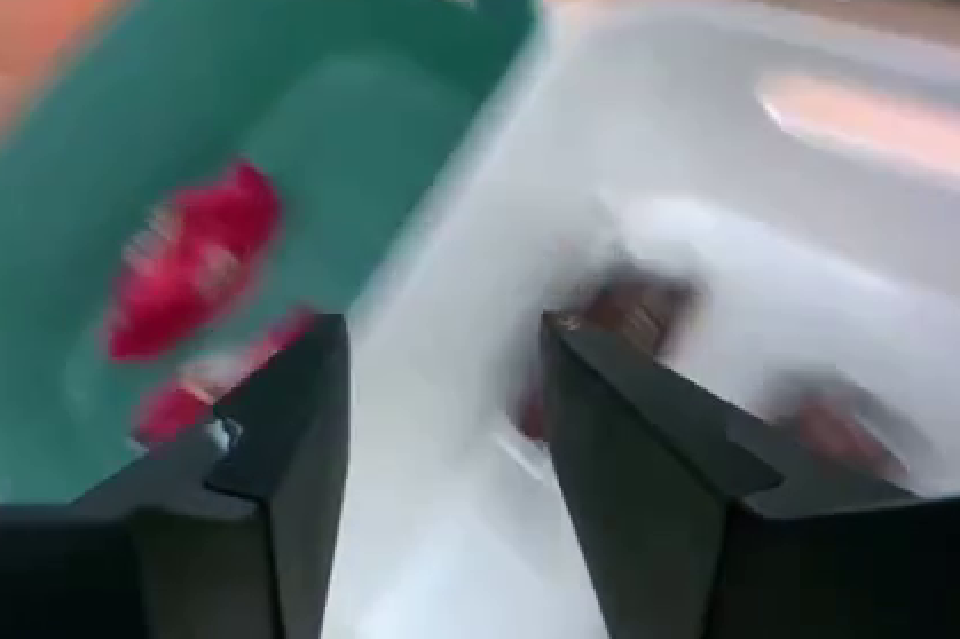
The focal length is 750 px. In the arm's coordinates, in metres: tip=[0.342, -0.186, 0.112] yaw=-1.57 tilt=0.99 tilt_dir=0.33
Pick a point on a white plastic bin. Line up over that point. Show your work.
White plastic bin: pixel (871, 177)
Going straight down, the gripper lands at: (616, 499)
Gap right in the image ~ 0.071 m
Gap up in the image ~ 0.054 m
Image right, in the arm's axes = (cos(yaw), sin(yaw)) = (cos(-1.57), sin(-1.57)) = (0.001, -1.000)
Image up, in the arm's axes = (-sin(yaw), cos(yaw)) = (1.000, 0.001)
Move = gap right * image right + gap up * image up = 0.071 * (0.001, -1.000) + 0.054 * (1.000, 0.001) = (0.054, -0.071) m
Target = tip + move = (0.342, -0.186) + (0.054, -0.071) = (0.396, -0.257) m
Distance to move = sqrt(0.054**2 + (-0.071)**2) = 0.089 m
Lined up before the move (within 0.02 m)? 0.089 >= 0.02, so no
